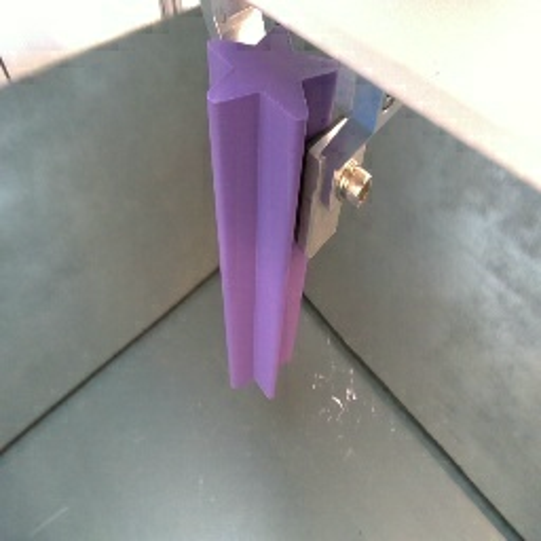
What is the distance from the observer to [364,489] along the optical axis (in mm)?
287

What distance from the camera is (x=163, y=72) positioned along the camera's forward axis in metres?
0.350

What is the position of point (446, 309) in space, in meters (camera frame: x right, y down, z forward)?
(0.166, 0.025, 0.298)

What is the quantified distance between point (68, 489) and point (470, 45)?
349 millimetres

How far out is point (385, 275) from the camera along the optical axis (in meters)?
0.328

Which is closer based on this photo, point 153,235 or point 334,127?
point 334,127

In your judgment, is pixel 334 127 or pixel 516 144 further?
pixel 334 127

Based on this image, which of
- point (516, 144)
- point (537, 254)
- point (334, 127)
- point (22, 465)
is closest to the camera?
point (516, 144)

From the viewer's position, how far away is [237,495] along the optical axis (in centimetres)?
28.3

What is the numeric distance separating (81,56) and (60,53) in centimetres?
51.2

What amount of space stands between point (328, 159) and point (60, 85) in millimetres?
304

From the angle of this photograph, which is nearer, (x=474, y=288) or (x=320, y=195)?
(x=320, y=195)

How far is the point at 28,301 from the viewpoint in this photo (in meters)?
0.298

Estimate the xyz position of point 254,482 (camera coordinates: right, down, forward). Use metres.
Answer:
(-0.008, 0.138, 0.288)

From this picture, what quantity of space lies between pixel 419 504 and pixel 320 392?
10.9 centimetres

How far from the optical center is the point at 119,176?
13.10 inches

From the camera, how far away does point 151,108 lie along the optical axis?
34.5 centimetres

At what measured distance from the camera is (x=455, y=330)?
0.294 metres

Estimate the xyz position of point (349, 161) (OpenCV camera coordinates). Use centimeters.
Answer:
(2.8, -2.7, 10.7)

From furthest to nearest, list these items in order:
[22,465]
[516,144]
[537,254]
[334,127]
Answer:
[22,465]
[537,254]
[334,127]
[516,144]

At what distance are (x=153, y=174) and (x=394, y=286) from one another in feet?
0.858

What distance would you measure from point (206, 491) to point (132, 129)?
27.1 cm

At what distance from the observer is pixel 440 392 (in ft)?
0.972
